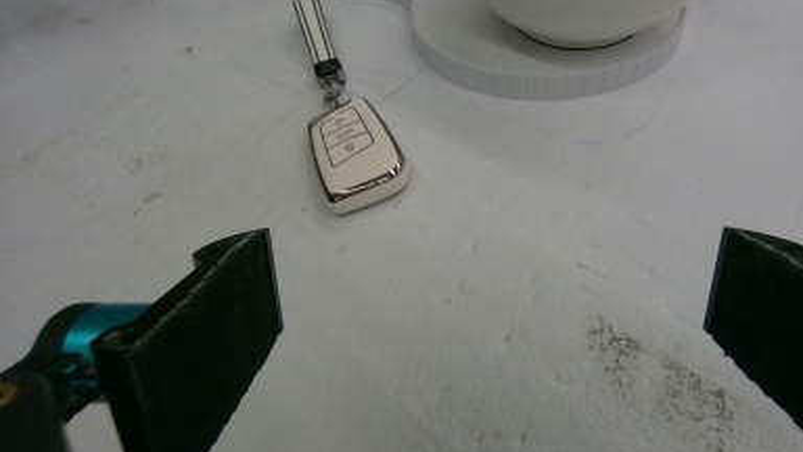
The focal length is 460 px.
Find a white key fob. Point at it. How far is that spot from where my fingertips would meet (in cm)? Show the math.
Where the fingertips would meet: pixel (478, 254), depth ≈ 11.2 cm
White key fob: pixel (358, 155), depth ≈ 20.6 cm
Forward = object depth - fingertip depth = 20.6 - 11.2 = 9.4 cm
Right of the fingertips ≈ -4.7 cm
Down from the fingertips ≈ -3.9 cm
Total distance = sqrt(forward^2 + right^2 + down^2) = sqrt(9.4^2 + (-4.7)^2 + (-3.9)^2) = 11.2 cm
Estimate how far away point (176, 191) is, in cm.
22.7
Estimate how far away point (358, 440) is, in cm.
14.6
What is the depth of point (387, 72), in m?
0.274
